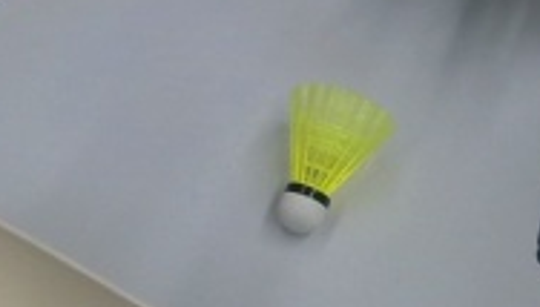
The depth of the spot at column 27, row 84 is 0.446 metres.
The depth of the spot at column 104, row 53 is 0.463 metres.
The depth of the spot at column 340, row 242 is 0.377 metres.
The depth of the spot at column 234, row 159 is 0.409 metres.
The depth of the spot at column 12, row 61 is 0.458 metres.
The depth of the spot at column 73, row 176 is 0.400 metres.
